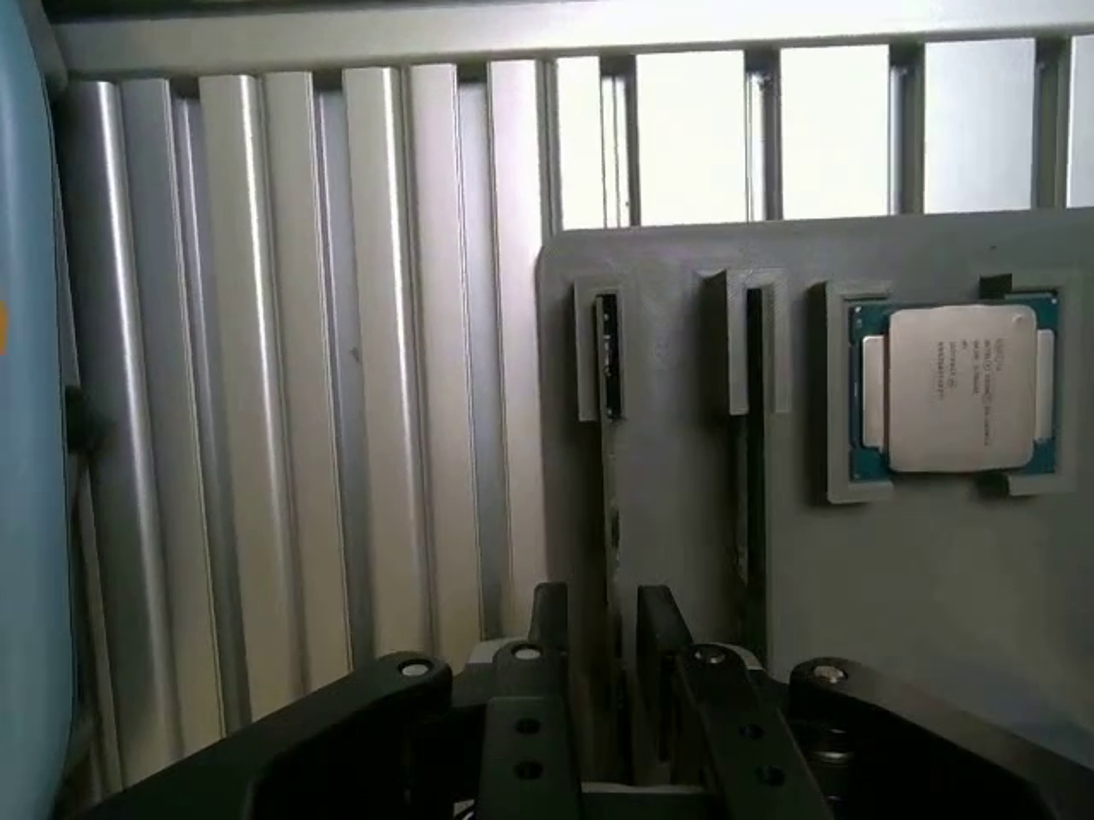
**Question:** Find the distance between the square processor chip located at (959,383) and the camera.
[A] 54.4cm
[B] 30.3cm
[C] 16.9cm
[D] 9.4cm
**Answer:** [C]

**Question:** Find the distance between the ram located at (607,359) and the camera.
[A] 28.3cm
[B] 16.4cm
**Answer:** [B]

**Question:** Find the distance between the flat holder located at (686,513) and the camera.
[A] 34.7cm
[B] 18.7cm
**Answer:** [B]

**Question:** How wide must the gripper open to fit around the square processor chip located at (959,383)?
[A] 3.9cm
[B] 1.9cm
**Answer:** [A]

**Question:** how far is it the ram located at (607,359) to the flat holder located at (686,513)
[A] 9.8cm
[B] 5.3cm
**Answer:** [B]

